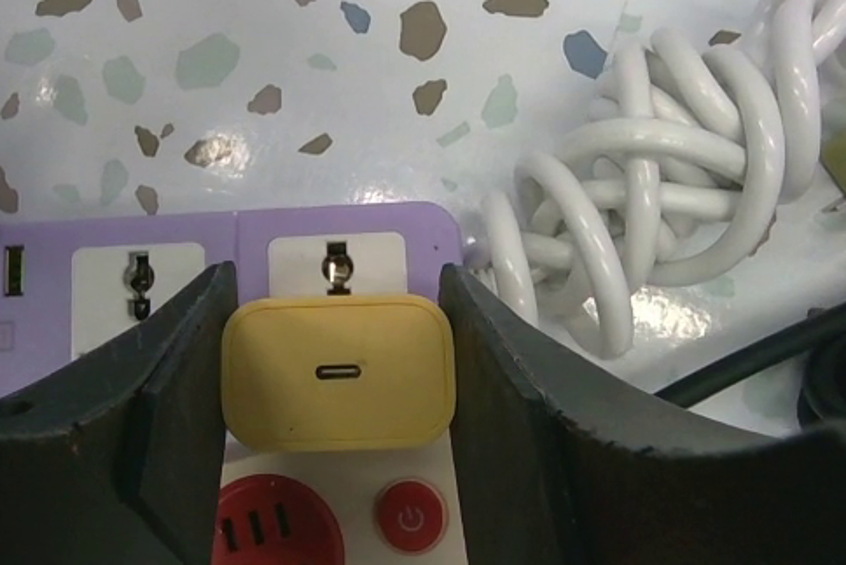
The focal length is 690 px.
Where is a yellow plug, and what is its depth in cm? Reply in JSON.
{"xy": [339, 387], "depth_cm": 12.4}
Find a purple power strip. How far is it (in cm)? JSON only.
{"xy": [53, 282], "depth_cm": 17.0}
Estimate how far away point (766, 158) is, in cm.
14.9
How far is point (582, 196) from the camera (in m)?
0.162
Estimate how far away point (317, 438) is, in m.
0.124
